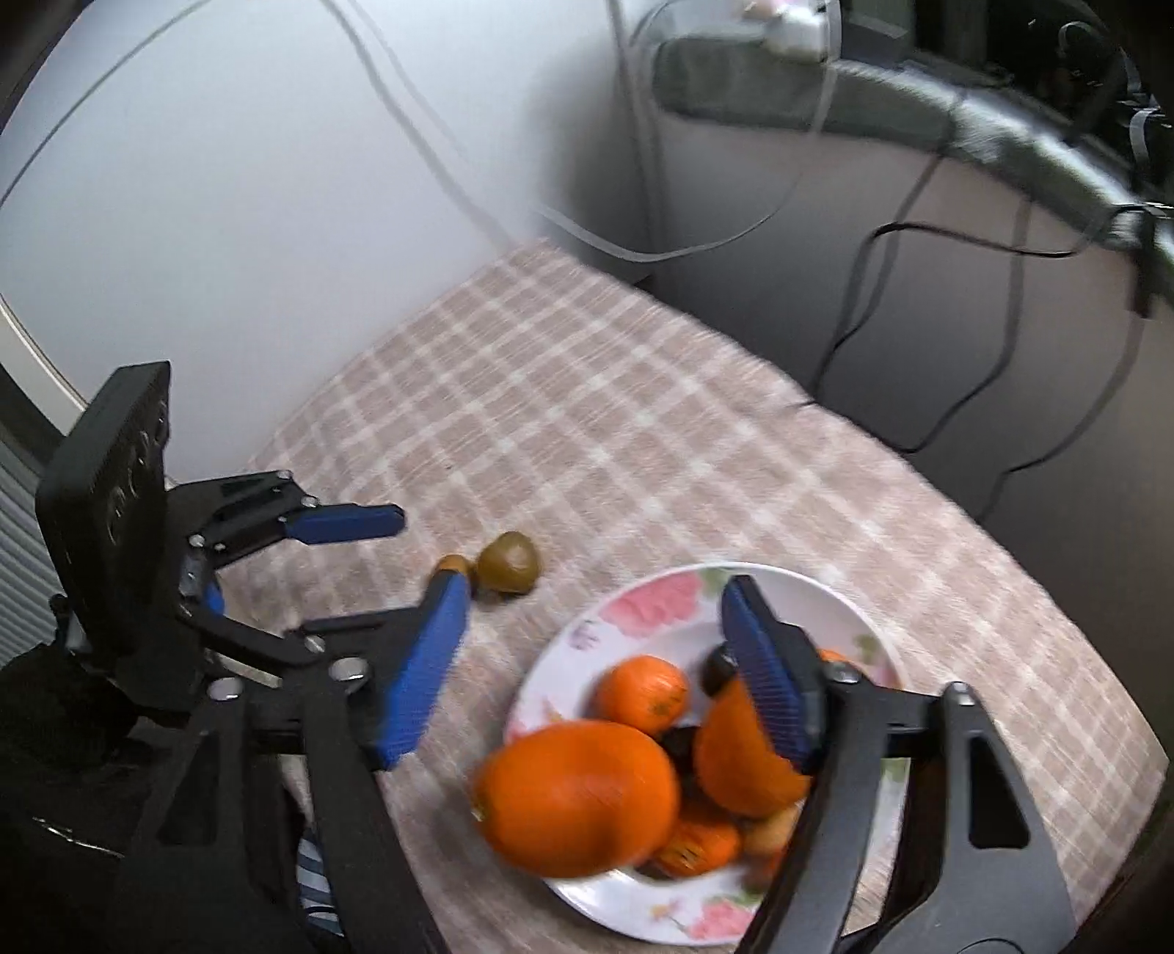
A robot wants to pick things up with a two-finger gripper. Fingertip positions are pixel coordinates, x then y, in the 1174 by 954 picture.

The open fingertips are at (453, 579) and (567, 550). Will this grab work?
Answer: No

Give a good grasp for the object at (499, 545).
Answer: [[477, 605], [552, 536]]

